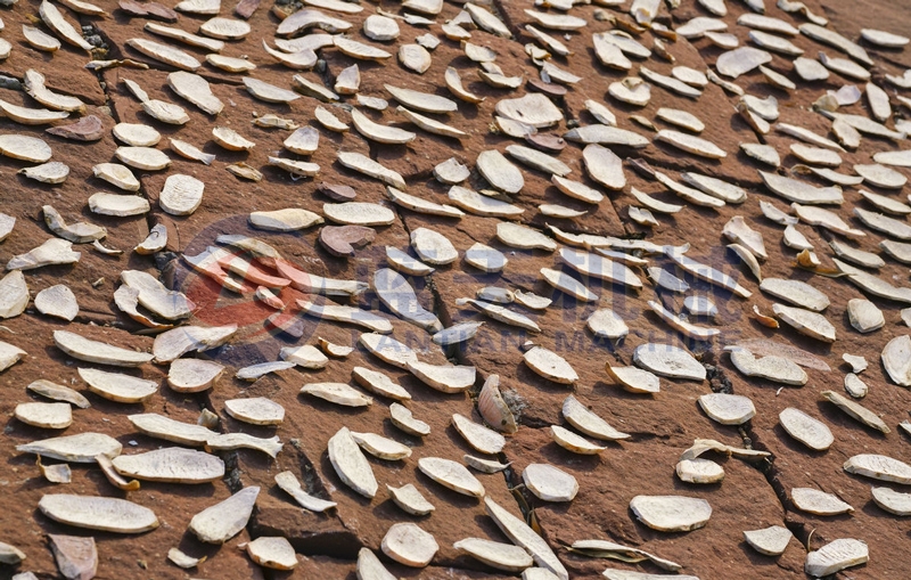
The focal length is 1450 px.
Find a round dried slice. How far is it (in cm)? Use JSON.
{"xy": [98, 513], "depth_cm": 93.3}
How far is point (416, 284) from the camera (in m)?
1.213
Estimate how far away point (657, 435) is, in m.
1.148
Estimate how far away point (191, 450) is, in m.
0.998
